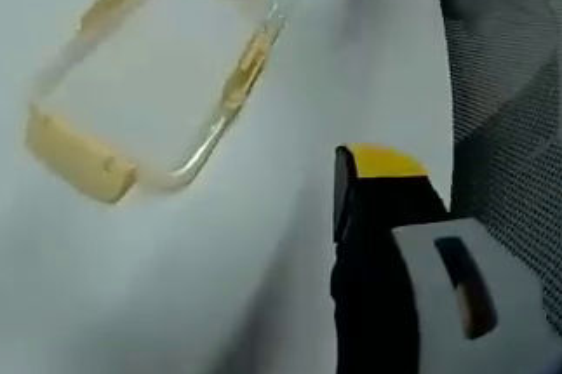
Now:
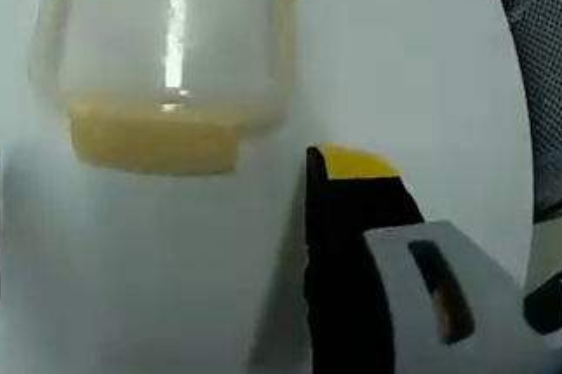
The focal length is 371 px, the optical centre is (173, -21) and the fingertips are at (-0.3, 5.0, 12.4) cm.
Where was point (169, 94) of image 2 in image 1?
[103, 133]
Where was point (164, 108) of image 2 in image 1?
[94, 137]
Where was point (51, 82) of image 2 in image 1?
[37, 95]
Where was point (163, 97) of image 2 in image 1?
[100, 131]
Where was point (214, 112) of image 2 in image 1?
[125, 155]
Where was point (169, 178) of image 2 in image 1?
[72, 188]
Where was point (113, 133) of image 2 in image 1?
[53, 138]
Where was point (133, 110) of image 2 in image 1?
[73, 128]
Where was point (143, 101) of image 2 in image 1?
[84, 127]
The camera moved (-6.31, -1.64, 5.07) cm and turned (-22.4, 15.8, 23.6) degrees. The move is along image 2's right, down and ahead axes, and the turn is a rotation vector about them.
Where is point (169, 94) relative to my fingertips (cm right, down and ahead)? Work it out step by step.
Same point in image 1: (103, 133)
Lens distortion: large, but it has little effect on this depth
Without the rotation = (103, 133) rotated by (22.4, -15.8, -23.6) degrees = (42, 23)
Disparity in x = 42 − 169 = -127 px
Pixels from centre = 42 − 173 = -131 px
Depth = (focal length × move right − pixels from centre × move ahead) ÷ disparity = (371 × (-6.31) − (-131) × 5.07) ÷ (-127) = (-2341.01 − (-664.17)) ÷ (-127) = -1676.84 ÷ (-127) = 13.2 cm
Right of the camera ≈ -0.2 cm
Down from the camera ≈ 4.3 cm
From the fingertips = (right, down, depth) − fingertips = (-0.2, 4.3, 13.2) − (-0.3, 5.0, 12.4) = (0.1, -0.7, 0.8) cm
Would the fingertips close on that exact spot? maybe
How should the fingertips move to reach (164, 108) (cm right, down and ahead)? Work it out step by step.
Same point in image 1: (94, 137)
Lens distortion: large, but it has little effect on this depth
Without the rotation = (94, 137) rotated by (22.4, -15.8, -23.6) degrees = (36, 30)
Disparity in x = 36 − 164 = -128 px
Pixels from centre = 36 − 173 = -137 px
Depth = (focal length × move right − pixels from centre × move ahead) ÷ disparity = (371 × (-6.31) − (-137) × 5.07) ÷ (-128) = (-2341.01 − (-694.59)) ÷ (-128) = -1646.42 ÷ (-128) = 12.9 cm
Right of the camera ≈ -0.3 cm
Down from the camera ≈ 4.7 cm
From the fingertips = (right, down, depth) − fingertips = (-0.3, 4.7, 12.9) − (-0.3, 5.0, 12.4) = (0.0, -0.3, 0.5) cm
Would the fingertips close on that exact spot? yes
